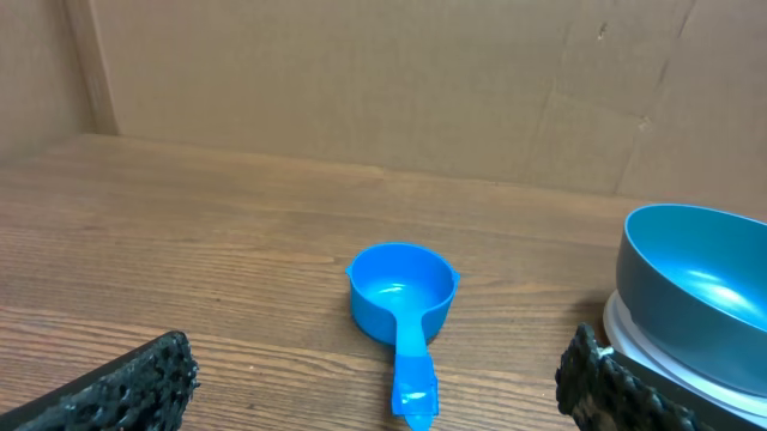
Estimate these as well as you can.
- The round deep teal-blue bowl at (690, 271) is to the right of the end effector, true? Reply YES or NO.
- YES
- How much more must the gripper move forward for its fingers to be level with the small bright blue plastic scoop in m?
- About 0.229 m
- Which direction, left or right, aligns the end effector with the small bright blue plastic scoop?
- Right
